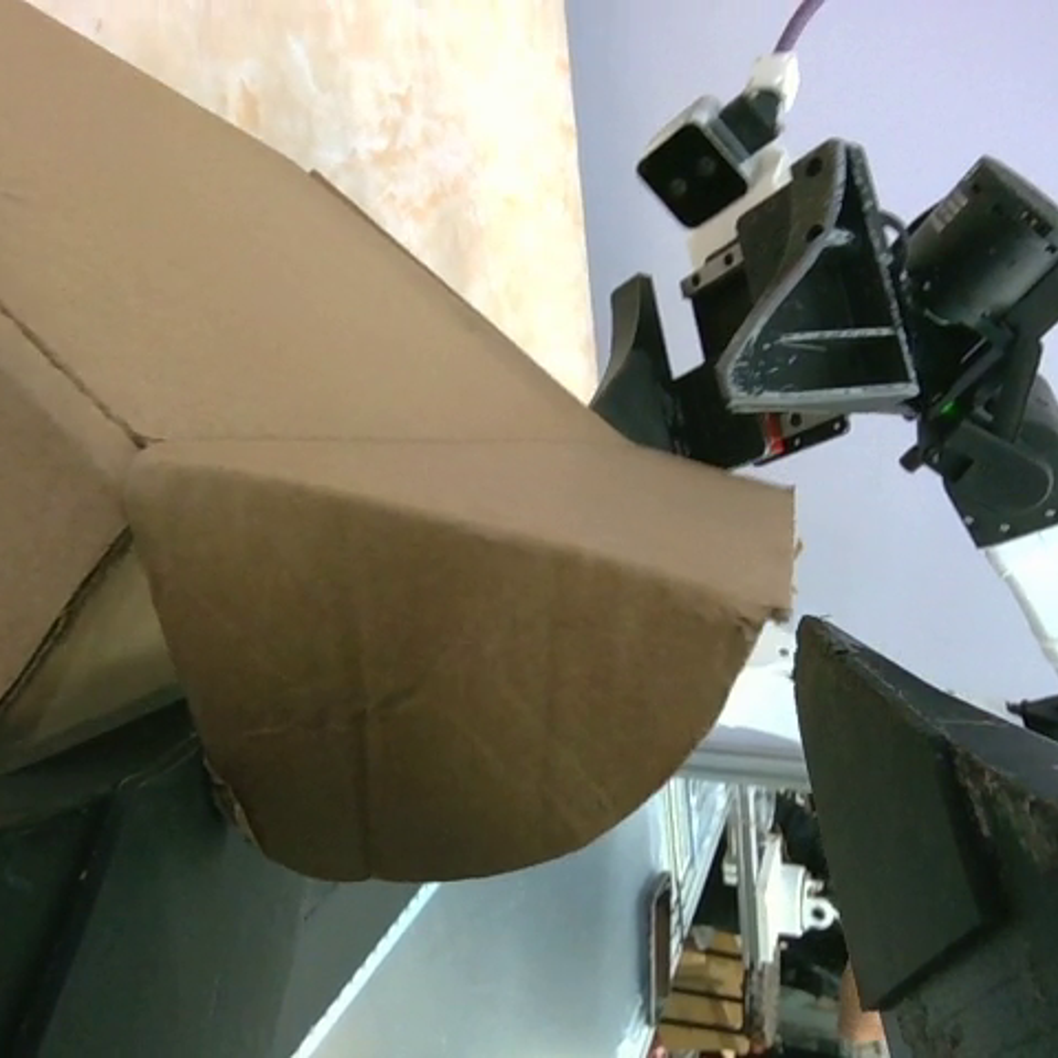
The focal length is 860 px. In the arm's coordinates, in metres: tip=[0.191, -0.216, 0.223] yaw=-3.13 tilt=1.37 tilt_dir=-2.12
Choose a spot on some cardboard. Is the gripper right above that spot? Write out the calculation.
Cardboard: at (78, 419)
Spot straight below the gripper: left of the picture
Gap right in the picture ≈ -0.069 m (measured parallel to the ground, though from here the point appears right of the landing spot)
Gap up in the picture ≈ 0.027 m
Picture right, in the arm's axes = (cos(yaw), sin(yaw)) = (cos(-3.13), sin(-3.13)) = (-1.000, -0.012)
Picture up, in the arm's axes = (-sin(yaw), cos(yaw)) = (0.012, -1.000)
Move = gap right × picture right + gap up × picture up = -0.069 × (-1.000, -0.012) + 0.027 × (0.012, -1.000) = (0.069, -0.026) m
Target = tip + move = (0.191, -0.216) + (0.069, -0.026) = (0.260, -0.242) m
Length of the move = √(0.069² + (-0.026)²) = 0.074 m
Lined up (within 0.02 m)? 0.074 ≥ 0.02, so no
